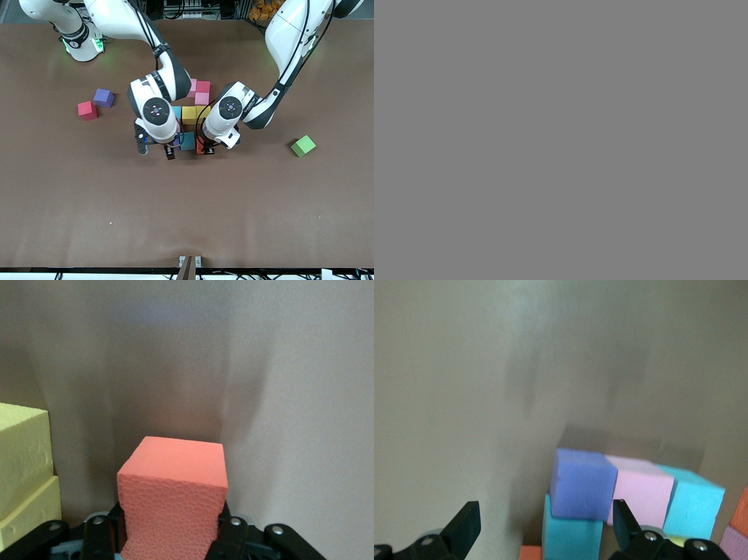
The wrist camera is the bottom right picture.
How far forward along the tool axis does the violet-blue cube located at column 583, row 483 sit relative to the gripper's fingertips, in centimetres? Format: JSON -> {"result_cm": 6.3}
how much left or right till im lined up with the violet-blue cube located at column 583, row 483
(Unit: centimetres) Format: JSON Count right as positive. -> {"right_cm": 3.3}
